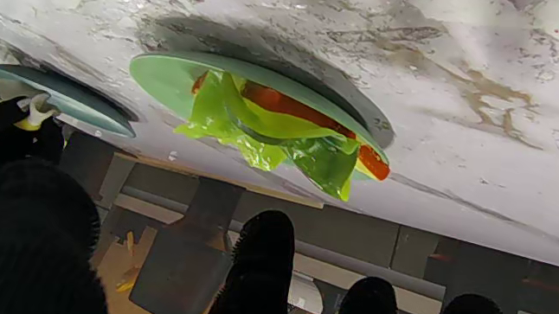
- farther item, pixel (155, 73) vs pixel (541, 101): pixel (155, 73)
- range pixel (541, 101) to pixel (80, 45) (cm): 35.2
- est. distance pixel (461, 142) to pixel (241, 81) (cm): 12.9
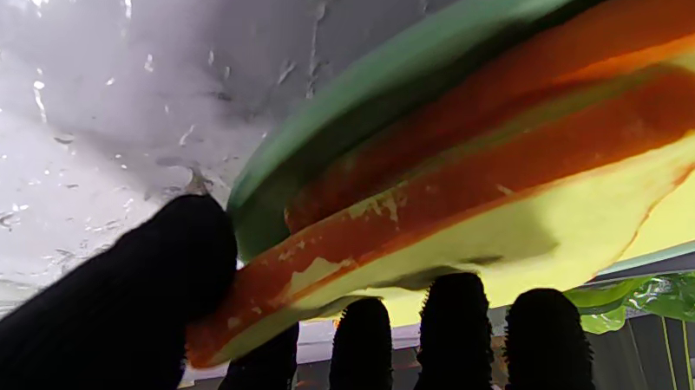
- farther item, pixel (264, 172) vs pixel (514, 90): pixel (264, 172)
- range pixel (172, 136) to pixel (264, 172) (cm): 2.8
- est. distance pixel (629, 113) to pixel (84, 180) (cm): 12.8
